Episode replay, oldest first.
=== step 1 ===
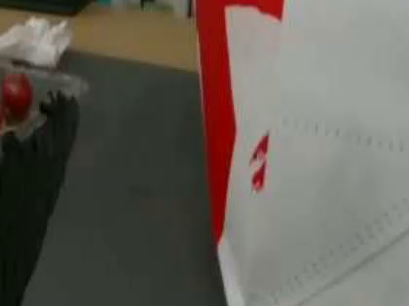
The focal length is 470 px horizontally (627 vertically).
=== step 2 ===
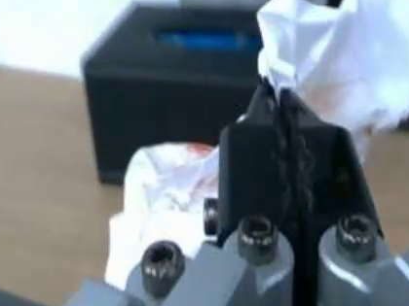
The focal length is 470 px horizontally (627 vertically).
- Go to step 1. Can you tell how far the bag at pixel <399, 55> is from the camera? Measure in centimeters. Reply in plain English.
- The bag at pixel <399, 55> sits about 21 cm away.
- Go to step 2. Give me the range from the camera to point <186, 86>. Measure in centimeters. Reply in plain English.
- Around 38 cm.
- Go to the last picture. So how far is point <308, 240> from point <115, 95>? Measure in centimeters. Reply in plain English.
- About 32 cm apart.
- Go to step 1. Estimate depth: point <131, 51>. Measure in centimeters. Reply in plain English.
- Approximately 67 cm.
